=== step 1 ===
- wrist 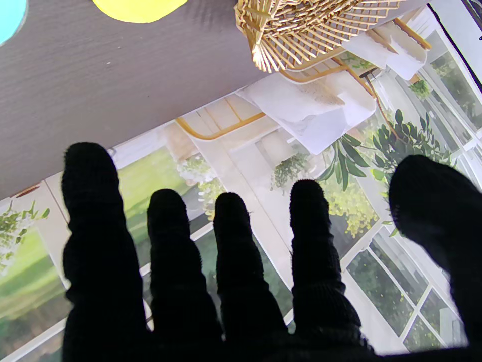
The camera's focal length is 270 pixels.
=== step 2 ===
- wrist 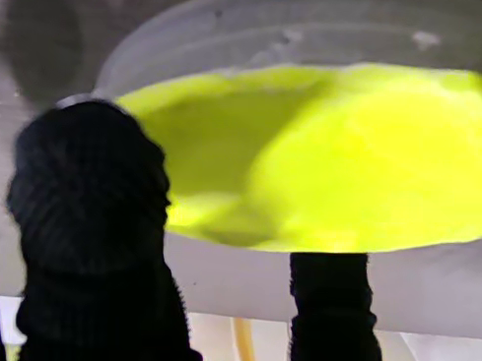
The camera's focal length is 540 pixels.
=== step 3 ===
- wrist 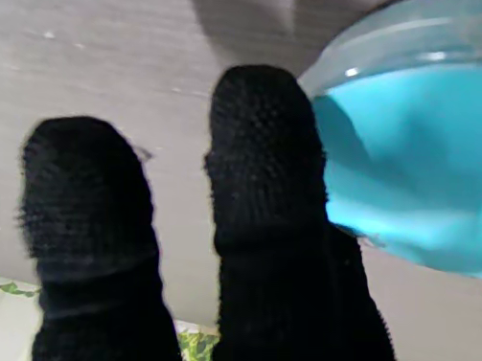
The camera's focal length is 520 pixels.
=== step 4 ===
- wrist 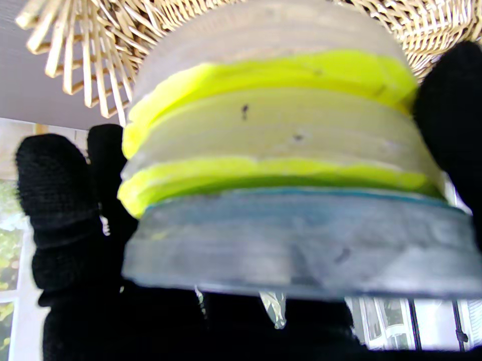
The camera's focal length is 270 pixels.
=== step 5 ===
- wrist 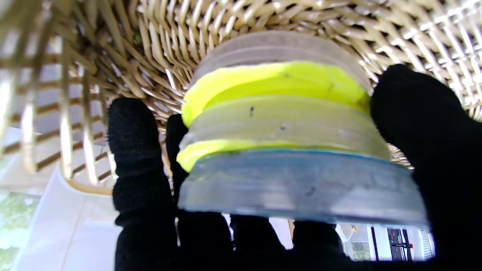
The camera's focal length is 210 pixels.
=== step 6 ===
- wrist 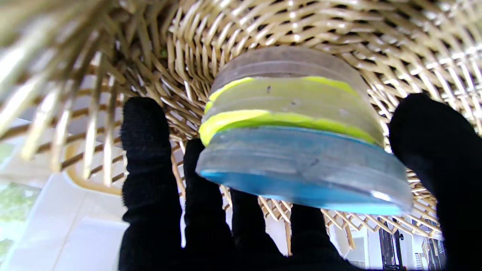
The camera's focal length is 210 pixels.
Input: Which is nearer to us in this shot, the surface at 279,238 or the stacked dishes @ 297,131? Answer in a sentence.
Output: The stacked dishes @ 297,131 sit closer.
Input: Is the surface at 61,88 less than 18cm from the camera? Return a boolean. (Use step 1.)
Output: false
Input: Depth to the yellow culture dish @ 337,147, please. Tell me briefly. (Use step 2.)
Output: 9.8cm or so.
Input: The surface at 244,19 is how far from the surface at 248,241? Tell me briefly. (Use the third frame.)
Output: 4.4cm
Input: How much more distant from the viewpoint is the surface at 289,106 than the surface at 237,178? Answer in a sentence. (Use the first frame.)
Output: It's 8.6cm deeper.
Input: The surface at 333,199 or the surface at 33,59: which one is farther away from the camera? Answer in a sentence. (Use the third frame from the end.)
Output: The surface at 33,59 sits farther back.
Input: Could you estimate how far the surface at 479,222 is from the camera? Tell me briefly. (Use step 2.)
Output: 12.9cm.
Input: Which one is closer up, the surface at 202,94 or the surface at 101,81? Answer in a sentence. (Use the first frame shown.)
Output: The surface at 101,81 is in front.
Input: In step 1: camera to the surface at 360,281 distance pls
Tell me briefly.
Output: Maybe 57.0cm.
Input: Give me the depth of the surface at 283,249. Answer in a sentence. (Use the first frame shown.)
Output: The surface at 283,249 sits about 53.6cm away.
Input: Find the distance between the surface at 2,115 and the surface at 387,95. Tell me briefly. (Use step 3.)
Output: Best guess: 13.6cm.
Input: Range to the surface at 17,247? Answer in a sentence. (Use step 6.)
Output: It's 23.9cm away.
